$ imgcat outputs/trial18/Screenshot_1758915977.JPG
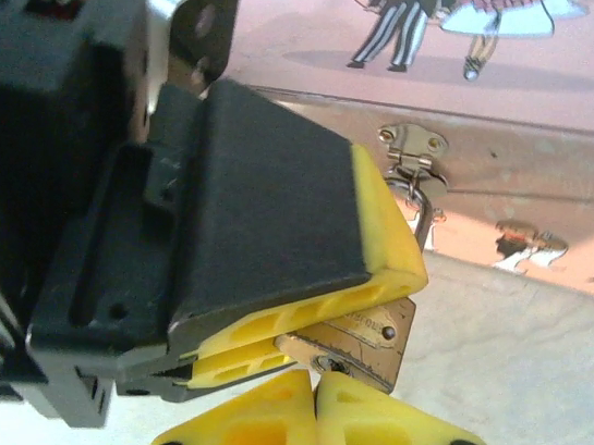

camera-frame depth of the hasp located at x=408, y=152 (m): 0.139
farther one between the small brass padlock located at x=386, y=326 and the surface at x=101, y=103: small brass padlock located at x=386, y=326
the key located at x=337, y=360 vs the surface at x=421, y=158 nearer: key located at x=337, y=360
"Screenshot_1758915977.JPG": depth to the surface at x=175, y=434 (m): 0.066
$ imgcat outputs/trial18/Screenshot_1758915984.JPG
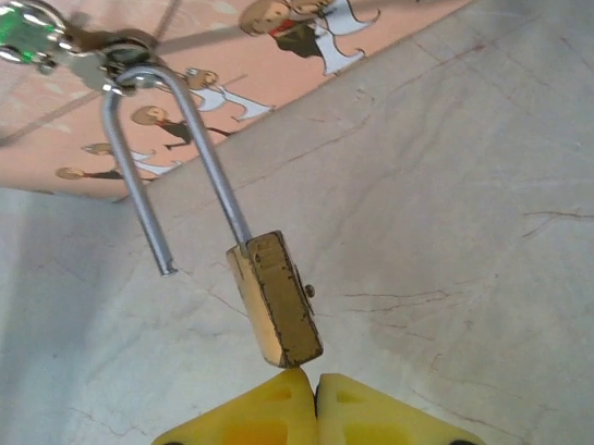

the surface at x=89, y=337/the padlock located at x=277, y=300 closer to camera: padlock located at x=277, y=300
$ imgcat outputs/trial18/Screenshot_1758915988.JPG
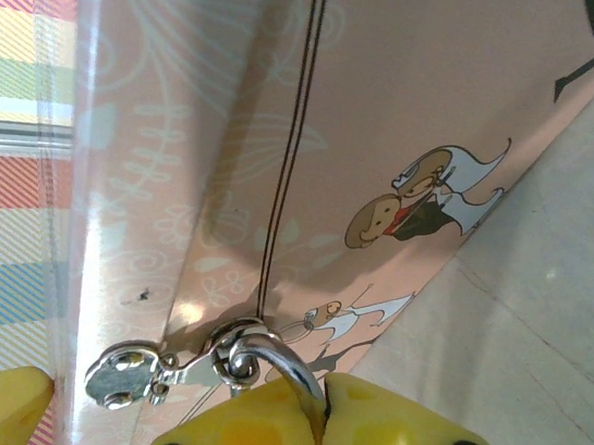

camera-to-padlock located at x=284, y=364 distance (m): 0.081
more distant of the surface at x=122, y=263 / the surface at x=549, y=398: surface at x=549, y=398
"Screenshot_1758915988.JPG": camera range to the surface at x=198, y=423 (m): 0.069
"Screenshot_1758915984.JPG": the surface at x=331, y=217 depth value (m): 0.132
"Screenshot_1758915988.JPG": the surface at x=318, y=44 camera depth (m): 0.052
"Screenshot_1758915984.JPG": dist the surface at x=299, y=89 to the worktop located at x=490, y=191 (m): 0.069
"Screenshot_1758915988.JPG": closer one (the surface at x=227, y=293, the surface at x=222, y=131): surface at x=222, y=131
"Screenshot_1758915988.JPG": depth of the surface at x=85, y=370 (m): 0.077
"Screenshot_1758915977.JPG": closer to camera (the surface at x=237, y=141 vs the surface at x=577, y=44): surface at x=237, y=141
